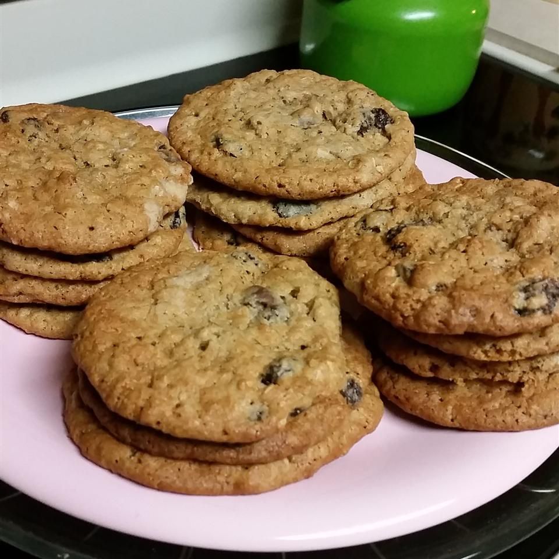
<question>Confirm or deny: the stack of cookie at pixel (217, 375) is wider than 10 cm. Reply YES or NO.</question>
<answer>NO</answer>
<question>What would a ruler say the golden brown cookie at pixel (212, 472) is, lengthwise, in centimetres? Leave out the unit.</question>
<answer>7.8</answer>
